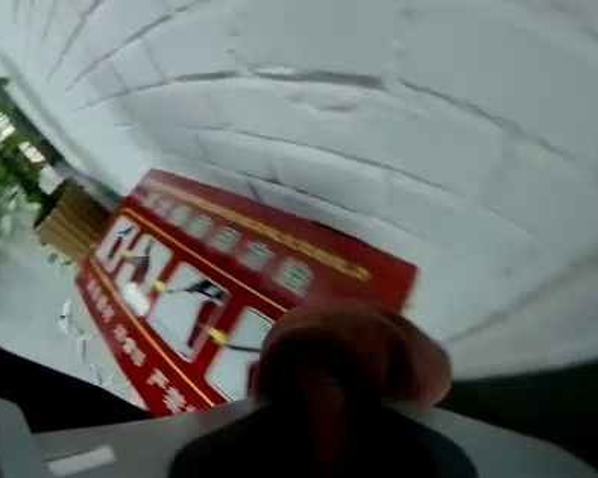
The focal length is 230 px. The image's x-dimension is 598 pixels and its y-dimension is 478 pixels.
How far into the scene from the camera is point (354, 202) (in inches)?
8.70

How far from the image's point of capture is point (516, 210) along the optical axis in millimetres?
118

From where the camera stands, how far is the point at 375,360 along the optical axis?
0.081m

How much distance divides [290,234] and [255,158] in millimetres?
128

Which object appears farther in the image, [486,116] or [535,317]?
[535,317]

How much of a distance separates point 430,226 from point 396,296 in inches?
3.52

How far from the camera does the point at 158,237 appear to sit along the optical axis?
222 millimetres

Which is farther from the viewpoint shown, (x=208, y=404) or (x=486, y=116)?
(x=208, y=404)

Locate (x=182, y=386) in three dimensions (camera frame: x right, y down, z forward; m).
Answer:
(-0.087, 0.100, 0.135)

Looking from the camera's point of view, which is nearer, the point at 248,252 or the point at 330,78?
the point at 330,78

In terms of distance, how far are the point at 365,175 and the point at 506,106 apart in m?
0.115

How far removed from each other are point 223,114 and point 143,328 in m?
0.215

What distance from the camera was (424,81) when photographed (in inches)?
4.25

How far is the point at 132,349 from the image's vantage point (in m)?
0.164

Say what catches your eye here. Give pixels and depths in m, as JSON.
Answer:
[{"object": "box", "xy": [213, 302], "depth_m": 0.163}, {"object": "bunched brown-red cloth", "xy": [351, 357], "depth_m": 0.080}]

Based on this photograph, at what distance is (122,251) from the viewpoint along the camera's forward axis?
23.4 cm

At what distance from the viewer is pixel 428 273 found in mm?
227

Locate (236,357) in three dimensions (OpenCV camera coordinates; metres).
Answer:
(-0.043, 0.075, 0.136)
